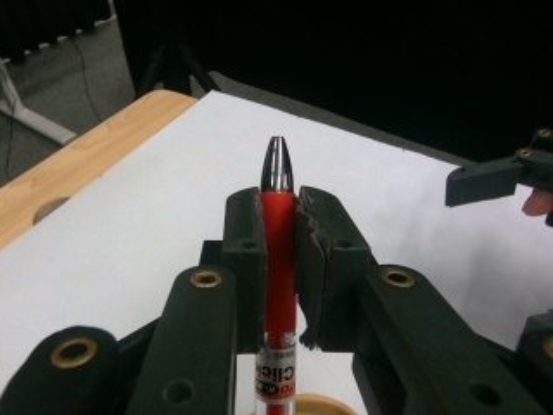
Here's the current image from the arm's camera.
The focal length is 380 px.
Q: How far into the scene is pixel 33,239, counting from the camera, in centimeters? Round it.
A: 30cm from the camera.
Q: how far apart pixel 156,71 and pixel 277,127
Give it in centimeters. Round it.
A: Roughly 110cm.
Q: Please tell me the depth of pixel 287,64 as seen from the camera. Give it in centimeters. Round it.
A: It's roughly 109cm from the lens.
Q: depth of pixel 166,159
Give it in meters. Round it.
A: It's about 0.39m away.
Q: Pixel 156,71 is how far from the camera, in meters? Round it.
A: I'd estimate 1.36m.
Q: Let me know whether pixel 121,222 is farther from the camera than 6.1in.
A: yes
